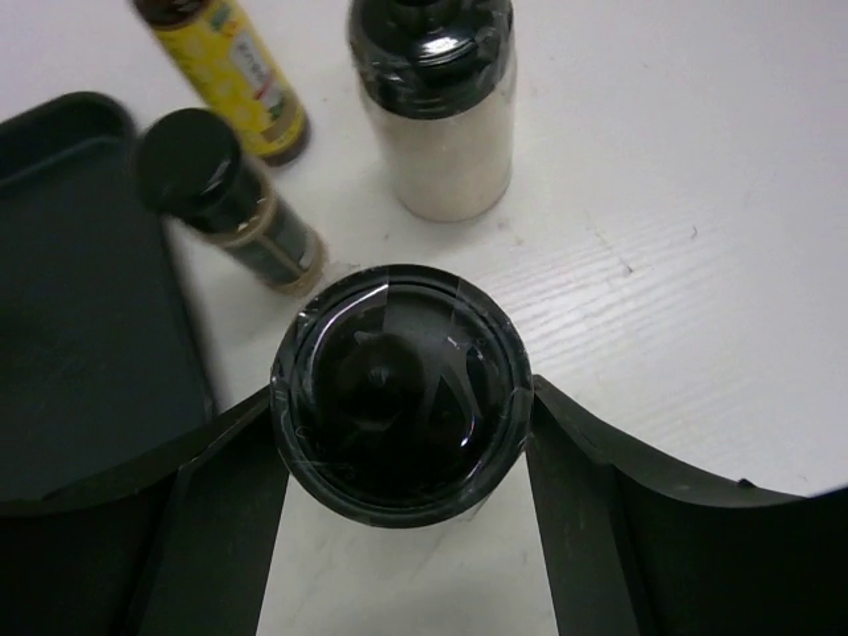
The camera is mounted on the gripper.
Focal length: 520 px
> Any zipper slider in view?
no
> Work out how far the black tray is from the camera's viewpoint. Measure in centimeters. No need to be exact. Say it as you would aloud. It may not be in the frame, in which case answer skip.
twenty-nine centimetres
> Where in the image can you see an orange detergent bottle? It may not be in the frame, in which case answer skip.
skip
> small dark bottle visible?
yes
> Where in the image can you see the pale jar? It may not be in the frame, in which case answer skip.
(449,151)
